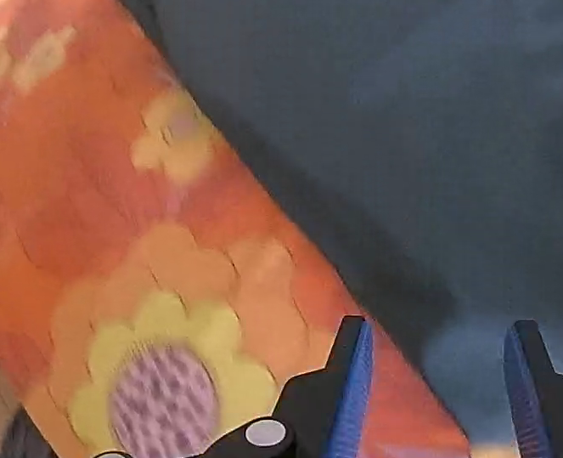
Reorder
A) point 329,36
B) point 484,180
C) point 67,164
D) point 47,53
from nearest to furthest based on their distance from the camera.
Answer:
point 484,180
point 329,36
point 67,164
point 47,53

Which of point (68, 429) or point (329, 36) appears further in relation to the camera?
point (329, 36)

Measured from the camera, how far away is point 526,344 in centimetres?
9.7

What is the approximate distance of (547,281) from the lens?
6.80 inches

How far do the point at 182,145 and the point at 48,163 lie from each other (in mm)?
108

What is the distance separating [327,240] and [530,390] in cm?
14.7

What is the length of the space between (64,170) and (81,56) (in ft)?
0.358

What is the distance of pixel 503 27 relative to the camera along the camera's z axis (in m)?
0.235

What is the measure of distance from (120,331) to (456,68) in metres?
0.208

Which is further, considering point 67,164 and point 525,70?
point 67,164

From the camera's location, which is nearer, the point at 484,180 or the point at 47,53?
the point at 484,180

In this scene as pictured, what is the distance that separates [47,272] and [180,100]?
0.127m

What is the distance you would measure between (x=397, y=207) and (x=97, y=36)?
0.290 m

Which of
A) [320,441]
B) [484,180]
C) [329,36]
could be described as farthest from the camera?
[329,36]

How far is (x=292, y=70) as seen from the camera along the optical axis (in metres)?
0.270

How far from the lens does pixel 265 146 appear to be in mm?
263

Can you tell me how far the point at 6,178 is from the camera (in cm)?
33.7

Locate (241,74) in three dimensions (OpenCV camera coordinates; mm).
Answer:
(-24, -83, 279)

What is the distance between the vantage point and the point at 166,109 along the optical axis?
1.003ft

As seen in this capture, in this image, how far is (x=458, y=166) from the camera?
0.213 meters

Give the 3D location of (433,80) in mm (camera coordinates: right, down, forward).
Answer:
(71, -72, 237)

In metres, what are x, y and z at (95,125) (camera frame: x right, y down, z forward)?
(-0.125, -0.064, 0.324)

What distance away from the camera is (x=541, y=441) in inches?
2.97
